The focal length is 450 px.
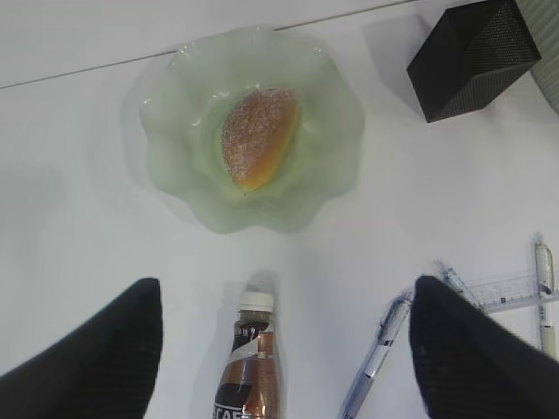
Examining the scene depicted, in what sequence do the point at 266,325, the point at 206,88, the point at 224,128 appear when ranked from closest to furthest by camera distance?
the point at 266,325 → the point at 224,128 → the point at 206,88

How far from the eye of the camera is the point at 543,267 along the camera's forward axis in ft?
1.58

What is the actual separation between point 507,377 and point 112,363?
70 millimetres

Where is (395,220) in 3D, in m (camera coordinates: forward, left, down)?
(0.487, -0.124, 0.011)

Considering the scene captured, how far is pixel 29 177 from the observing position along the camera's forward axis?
46.7 cm

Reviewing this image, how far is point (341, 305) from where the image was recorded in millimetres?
463

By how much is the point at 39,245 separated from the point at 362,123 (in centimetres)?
34.3

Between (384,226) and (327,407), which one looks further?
(384,226)

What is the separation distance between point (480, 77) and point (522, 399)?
0.40 metres

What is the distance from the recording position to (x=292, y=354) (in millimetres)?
450

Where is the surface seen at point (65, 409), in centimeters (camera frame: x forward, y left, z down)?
(7.0, 3.2, 3.0)

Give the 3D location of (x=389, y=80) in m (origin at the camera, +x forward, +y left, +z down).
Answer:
(0.523, -0.127, -0.149)

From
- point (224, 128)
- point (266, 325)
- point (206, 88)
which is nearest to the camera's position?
point (266, 325)

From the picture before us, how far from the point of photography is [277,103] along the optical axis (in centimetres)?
43.9

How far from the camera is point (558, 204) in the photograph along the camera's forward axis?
19.89 inches

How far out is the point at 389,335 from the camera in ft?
1.48

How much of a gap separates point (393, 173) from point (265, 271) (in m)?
0.18

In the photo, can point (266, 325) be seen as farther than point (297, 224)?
No

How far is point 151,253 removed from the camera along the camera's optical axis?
46.0cm

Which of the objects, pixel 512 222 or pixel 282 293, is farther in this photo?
pixel 512 222

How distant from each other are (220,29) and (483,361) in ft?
1.66

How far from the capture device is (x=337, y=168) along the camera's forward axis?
0.46 m

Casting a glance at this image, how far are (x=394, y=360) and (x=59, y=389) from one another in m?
0.43
